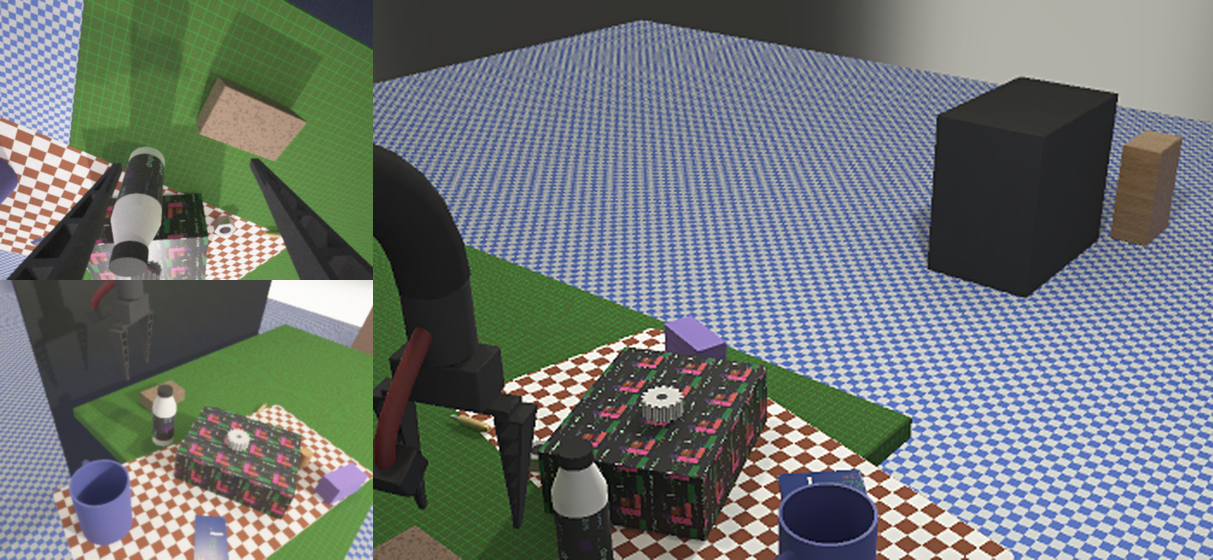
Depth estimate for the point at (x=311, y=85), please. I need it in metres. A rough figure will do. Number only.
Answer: 0.23
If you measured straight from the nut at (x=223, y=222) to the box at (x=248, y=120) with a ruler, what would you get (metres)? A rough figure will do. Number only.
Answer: 0.20
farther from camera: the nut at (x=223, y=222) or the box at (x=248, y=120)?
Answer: nut
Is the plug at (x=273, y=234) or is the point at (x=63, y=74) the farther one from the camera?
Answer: point at (x=63, y=74)
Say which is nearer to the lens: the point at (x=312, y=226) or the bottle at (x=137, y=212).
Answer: point at (x=312, y=226)
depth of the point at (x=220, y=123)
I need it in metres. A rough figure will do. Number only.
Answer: 0.21
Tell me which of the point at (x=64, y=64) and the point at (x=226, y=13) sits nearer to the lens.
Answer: point at (x=226, y=13)
